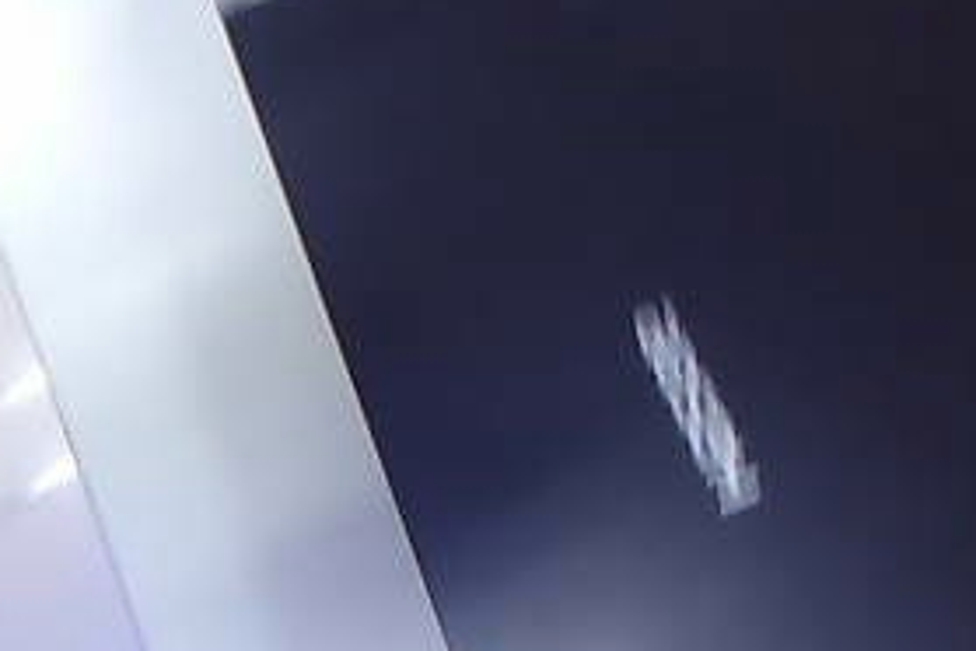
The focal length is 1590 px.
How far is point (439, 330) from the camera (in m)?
0.386
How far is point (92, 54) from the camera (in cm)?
56.6
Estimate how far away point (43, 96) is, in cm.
56.3
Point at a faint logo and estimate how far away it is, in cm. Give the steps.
Position in the image: (694, 404)
Opposite edges: (644, 304), (746, 508)
Size in pixels = sqrt((746 - 644)^2 + (508 - 304)^2) = 228 px
Real size: about 5.4 cm
Distance = focal length * real size / size in pixels = 1590 * 5.4 / 228 = 37.7 cm
